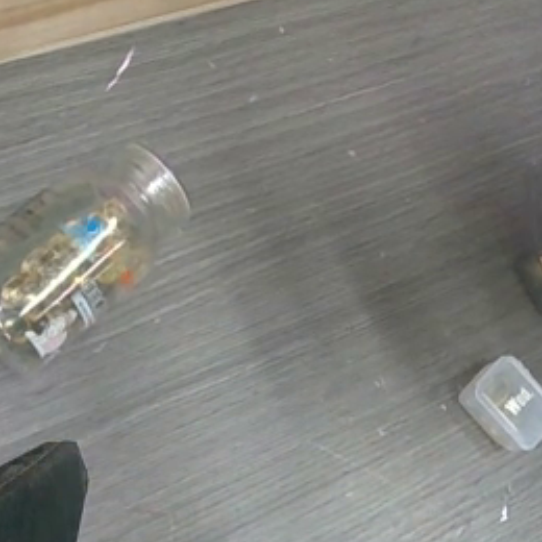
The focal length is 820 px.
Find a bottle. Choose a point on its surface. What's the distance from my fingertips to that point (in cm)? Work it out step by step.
Where the fingertips would meet: at (317, 463), depth ≈ 14.9 cm
Bottle: at (44, 274), depth ≈ 29.3 cm
Ahead = object depth − fingertip depth = 29.3 − 14.9 = 14.4 cm
Right of the fingertips ≈ -10.0 cm
Down from the fingertips ≈ -5.2 cm
Distance = √(ahead² + right² + down²) = √(14.4² + (-10.0)² + (-5.2)²) = 18.3 cm
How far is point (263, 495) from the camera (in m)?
0.350
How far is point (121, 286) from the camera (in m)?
0.320
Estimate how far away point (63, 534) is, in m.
0.139
